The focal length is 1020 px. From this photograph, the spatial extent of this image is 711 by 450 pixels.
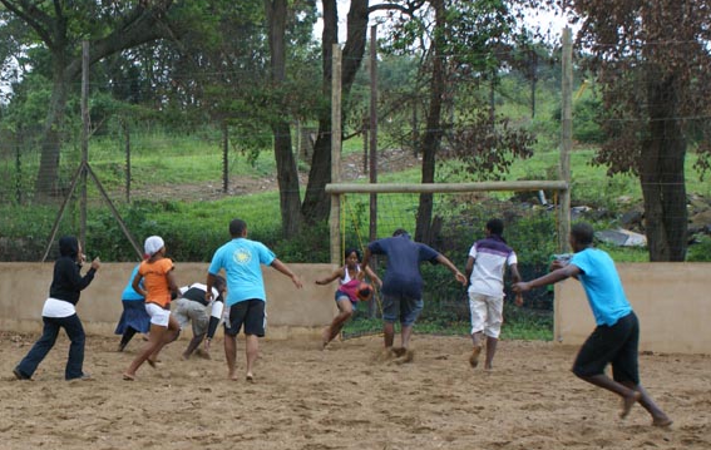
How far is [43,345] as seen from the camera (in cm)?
1047

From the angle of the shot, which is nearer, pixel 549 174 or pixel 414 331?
pixel 414 331

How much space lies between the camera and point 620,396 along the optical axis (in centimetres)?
896

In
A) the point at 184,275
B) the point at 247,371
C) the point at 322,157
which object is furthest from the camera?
the point at 322,157

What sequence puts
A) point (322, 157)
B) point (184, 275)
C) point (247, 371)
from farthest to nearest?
point (322, 157) > point (184, 275) > point (247, 371)

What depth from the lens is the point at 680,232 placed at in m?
14.0

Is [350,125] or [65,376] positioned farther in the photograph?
[350,125]

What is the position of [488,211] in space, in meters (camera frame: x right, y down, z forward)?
(2.01, -0.21, 15.45)

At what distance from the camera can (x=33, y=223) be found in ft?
50.9

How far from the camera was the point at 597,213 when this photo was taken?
63.4 feet

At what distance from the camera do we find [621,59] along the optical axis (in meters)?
14.7

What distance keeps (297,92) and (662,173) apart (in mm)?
5711

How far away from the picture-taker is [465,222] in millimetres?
14858

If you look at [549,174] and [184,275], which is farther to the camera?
[549,174]

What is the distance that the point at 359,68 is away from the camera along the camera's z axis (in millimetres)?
17588

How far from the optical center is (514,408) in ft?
29.2

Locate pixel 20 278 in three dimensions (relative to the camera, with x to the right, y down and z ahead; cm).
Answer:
(-491, 79, 1495)

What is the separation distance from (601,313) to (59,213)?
369 inches

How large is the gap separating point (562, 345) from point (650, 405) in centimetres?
516

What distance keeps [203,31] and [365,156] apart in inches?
332

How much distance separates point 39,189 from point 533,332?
24.8 feet

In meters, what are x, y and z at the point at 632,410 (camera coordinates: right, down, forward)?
(2.40, 1.61, 8.83)

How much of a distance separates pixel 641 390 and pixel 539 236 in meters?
6.28
